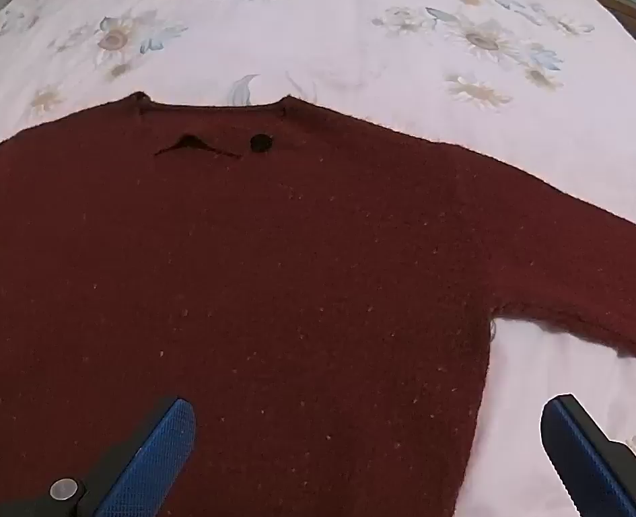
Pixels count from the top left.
(1) What distance separates the spot at (140, 169) from the camera, in inches? Leave out the unit.
Solution: 13
(2) how far away is the spot at (369, 437) from the camera in this shot
Answer in inches. Leave out the unit.
Solution: 8
(3) Which of the spot at (90, 497) or the spot at (566, 381) is the shorter distance from the camera?
Solution: spot at (90, 497)
(4) The spot at (89, 211) is how far from the camera, in inches? Leave out the unit.
Solution: 12
